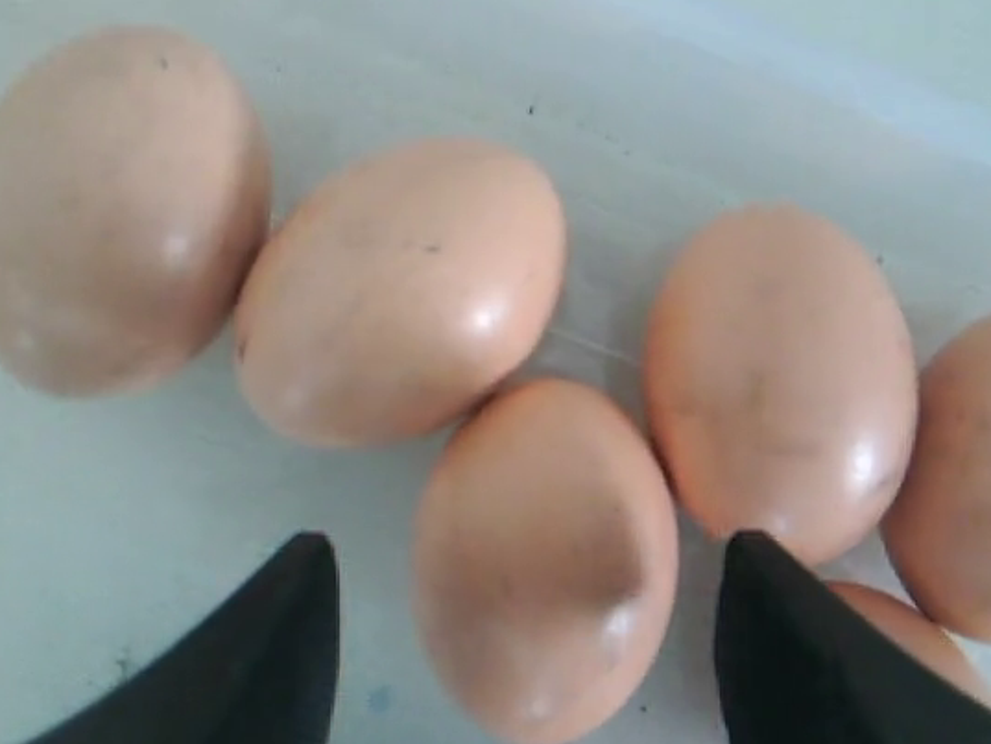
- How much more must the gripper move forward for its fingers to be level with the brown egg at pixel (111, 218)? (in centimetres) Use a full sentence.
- Moving straight along its axis, the tool tip reaches the level of the brown egg at pixel (111, 218) after 2.5 centimetres.
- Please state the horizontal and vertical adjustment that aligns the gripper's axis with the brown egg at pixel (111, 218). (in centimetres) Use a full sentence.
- In the plane perpendicular to the gripper's axis, the tool must move to align with the brown egg at pixel (111, 218) by 5.8 centimetres left and 4.5 centimetres up.
